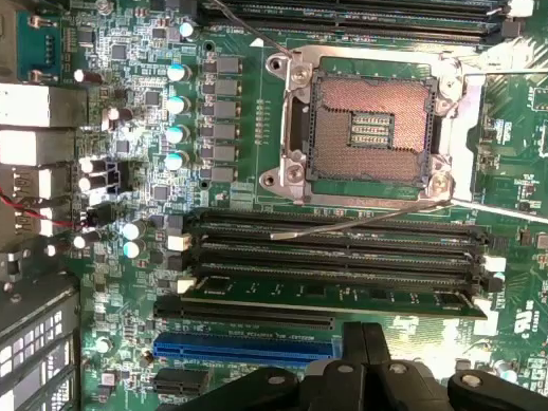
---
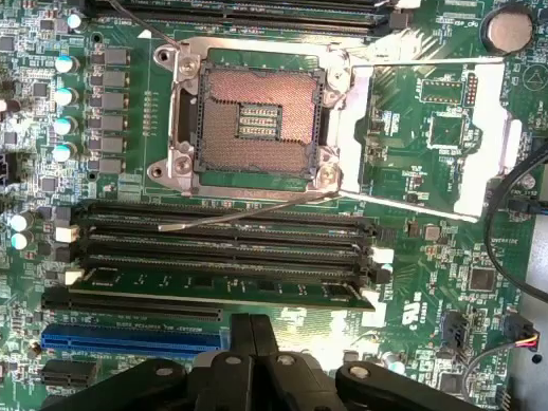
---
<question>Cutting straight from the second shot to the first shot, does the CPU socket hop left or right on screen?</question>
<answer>right</answer>
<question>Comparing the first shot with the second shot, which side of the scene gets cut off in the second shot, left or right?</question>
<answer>left</answer>
